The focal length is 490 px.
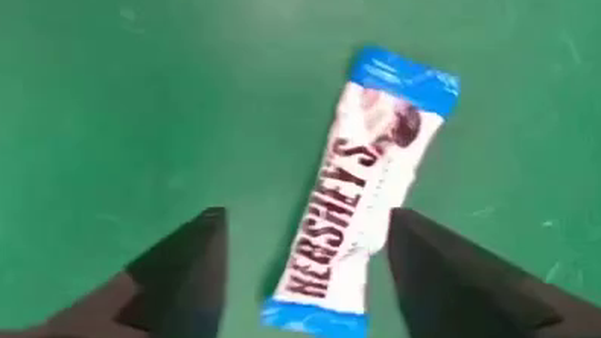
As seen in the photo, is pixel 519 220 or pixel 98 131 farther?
pixel 519 220

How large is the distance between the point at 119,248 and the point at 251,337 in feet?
0.184

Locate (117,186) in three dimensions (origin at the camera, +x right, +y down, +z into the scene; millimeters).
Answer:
(-60, 6, 158)

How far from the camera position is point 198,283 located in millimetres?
76

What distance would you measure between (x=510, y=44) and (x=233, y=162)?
0.328 ft

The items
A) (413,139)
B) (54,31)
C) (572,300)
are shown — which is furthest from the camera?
(413,139)

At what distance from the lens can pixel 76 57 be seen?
0.148m

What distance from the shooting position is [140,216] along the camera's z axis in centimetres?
16.2

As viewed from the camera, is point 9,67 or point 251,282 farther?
point 251,282

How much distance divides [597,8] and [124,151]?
0.538 ft

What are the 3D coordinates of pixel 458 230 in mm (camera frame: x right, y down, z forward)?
(56, 22, 179)

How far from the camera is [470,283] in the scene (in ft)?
0.242

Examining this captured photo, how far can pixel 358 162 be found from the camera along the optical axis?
6.44 inches

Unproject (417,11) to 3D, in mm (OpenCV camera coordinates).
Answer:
(38, -51, 160)

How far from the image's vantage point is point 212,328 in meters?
0.090

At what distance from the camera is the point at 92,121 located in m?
0.153

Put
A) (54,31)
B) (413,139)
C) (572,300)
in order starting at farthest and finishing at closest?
1. (413,139)
2. (54,31)
3. (572,300)

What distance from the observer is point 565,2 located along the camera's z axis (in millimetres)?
166

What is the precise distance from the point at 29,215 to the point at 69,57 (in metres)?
0.054

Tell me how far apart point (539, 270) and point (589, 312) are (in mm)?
131

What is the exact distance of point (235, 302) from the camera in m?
0.173

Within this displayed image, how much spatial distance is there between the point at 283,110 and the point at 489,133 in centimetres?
7.1

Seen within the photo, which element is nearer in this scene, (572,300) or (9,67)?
(572,300)
